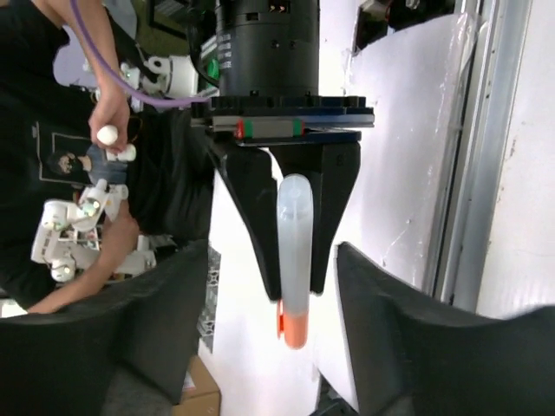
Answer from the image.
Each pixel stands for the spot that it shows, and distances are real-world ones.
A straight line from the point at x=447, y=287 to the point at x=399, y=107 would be 7.0 inches long.
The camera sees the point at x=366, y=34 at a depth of 15.7 inches.
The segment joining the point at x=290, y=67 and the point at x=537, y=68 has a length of 7.8 inches.
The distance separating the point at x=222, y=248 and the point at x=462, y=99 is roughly 22.1 inches.
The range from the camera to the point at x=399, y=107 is 13.4 inches.
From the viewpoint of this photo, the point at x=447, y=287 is 11.7 inches away.
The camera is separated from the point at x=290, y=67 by 6.5 inches.
